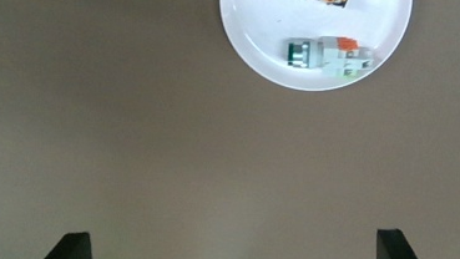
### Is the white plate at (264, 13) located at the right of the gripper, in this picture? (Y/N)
Y

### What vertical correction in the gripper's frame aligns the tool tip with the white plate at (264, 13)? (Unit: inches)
up: 2.9 inches

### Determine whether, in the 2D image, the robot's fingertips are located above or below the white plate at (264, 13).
below

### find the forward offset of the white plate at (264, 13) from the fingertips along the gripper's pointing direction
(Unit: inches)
13.1 inches

